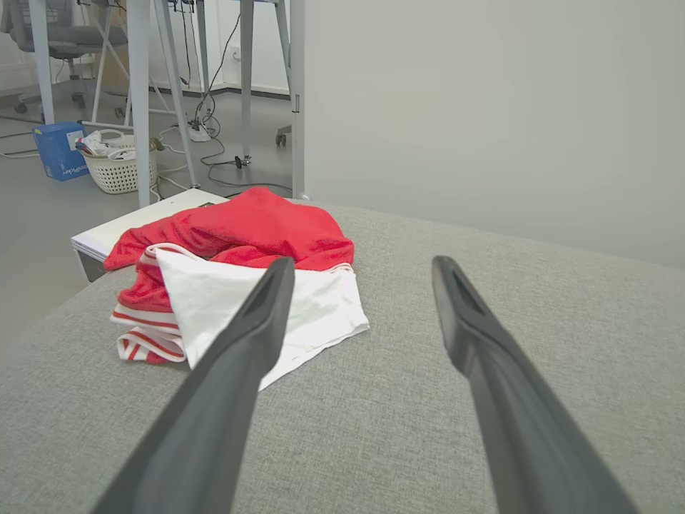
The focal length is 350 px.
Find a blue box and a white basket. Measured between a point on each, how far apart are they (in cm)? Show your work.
Blue box: at (55, 136), depth ≈ 127.2 cm
White basket: at (112, 172), depth ≈ 122.9 cm
Offset in the image plane ≈ 29.8 cm
Depth offset = 127.2 - 122.9 = 4.3 cm
Distance = sqrt(offset in the image plane^2 + depth offset^2) = sqrt(29.8^2 + 4.3^2) = 30.1 cm
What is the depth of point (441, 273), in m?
0.095
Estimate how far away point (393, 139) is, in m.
0.662
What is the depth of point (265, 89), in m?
2.854
